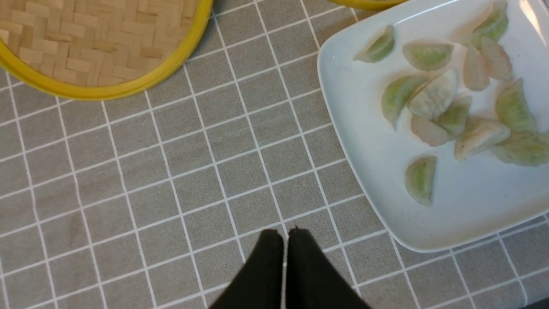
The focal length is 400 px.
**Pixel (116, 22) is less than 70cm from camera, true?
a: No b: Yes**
b

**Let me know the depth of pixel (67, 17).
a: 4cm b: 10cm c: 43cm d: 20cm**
c

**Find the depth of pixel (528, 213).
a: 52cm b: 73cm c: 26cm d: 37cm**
d

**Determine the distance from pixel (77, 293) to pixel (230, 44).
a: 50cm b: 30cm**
b

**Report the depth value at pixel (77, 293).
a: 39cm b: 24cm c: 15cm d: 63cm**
a

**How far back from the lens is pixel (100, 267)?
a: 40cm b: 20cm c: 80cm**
a

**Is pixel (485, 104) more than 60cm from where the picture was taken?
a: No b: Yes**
a

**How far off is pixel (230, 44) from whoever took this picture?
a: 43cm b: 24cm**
a

